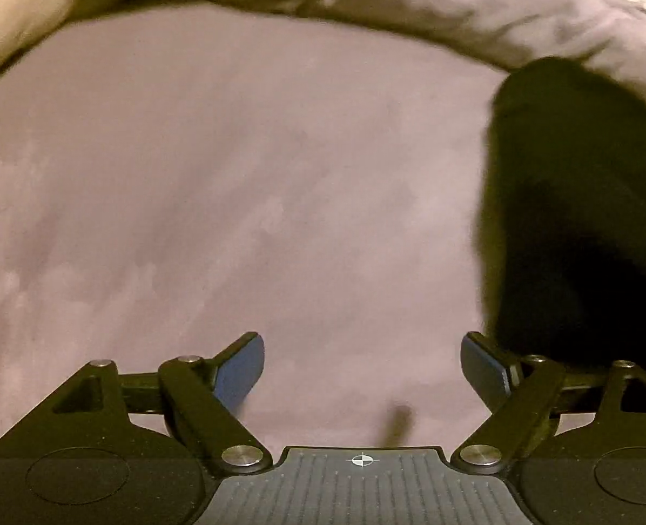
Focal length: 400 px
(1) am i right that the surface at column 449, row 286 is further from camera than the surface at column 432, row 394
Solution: Yes.
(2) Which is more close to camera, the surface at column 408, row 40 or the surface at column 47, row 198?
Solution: Closer: the surface at column 47, row 198
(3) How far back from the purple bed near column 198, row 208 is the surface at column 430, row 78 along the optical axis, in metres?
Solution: The surface at column 430, row 78 is farther by 0.140 m.
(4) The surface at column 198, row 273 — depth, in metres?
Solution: Depth: 0.226 m.
